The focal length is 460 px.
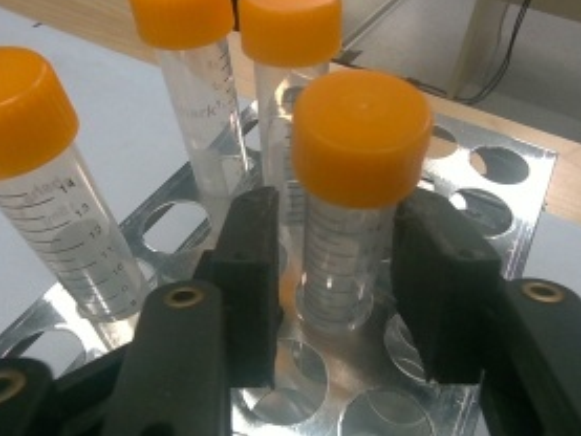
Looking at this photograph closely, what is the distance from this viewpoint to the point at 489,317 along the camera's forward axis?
7.4cm

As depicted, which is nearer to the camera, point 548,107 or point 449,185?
point 449,185

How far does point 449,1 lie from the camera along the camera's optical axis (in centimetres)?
199.8

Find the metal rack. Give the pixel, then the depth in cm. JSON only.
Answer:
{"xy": [477, 162], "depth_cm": 14.5}

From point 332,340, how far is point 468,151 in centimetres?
8.3

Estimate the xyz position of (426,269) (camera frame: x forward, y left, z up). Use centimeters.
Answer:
(8.0, -2.4, -0.9)

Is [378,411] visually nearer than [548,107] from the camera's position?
Yes

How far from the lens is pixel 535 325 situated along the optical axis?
62 mm

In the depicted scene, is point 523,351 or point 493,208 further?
point 493,208

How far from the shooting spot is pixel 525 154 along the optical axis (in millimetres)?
149

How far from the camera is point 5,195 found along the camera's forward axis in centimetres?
7.4

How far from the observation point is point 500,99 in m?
1.479

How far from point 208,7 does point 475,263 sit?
7.1 cm

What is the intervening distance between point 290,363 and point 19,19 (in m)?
0.375

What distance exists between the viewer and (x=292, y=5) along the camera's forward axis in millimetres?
88

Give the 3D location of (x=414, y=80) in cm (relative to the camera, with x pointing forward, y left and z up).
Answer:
(156.1, -42.5, 47.0)

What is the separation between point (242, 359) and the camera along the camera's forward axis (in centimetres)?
7.7

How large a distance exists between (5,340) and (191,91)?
0.223 ft
